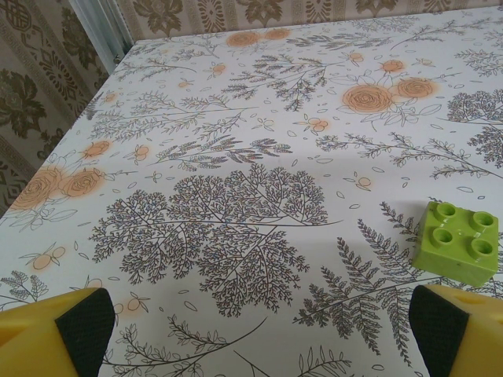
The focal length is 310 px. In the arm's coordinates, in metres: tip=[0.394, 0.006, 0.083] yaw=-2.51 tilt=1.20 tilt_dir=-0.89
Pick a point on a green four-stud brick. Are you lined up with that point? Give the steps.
Green four-stud brick: at (460, 243)
Going straight down, the gripper lands at: (278, 357)
Offset right in the image ≈ 0.092 m
Offset up in the image ≈ 0.041 m
Image right, in the arm's axes = (cos(yaw), sin(yaw)) = (cos(-2.51), sin(-2.51)) = (-0.807, -0.590)
Image up, in the arm's axes = (-sin(yaw), cos(yaw)) = (0.590, -0.807)
Move = offset right × image right + offset up × image up = 0.092 × (-0.807, -0.590) + 0.041 × (0.590, -0.807) = (-0.050, -0.087) m
Goal = tip + move = (0.394, 0.006) + (-0.050, -0.087) = (0.344, -0.081) m
Distance to move = √((-0.050)² + (-0.087)²) = 0.100 m
Lined up (within 0.02 m)? 0.100 ≥ 0.02, so no
